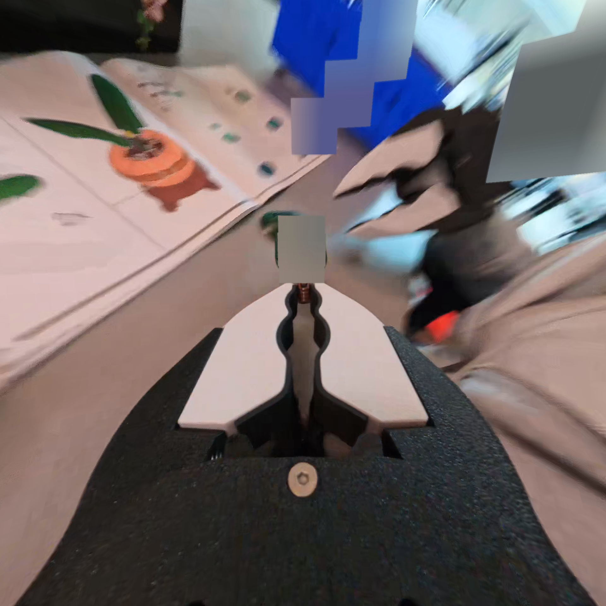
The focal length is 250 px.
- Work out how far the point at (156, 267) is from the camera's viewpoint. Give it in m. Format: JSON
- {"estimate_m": 0.159}
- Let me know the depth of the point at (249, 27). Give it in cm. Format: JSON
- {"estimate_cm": 44.2}
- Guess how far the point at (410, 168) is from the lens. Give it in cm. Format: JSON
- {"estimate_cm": 21.1}
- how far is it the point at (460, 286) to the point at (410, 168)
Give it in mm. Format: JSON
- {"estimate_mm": 257}
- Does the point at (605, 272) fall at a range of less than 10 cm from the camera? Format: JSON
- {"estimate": false}
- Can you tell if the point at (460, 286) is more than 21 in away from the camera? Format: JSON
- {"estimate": false}
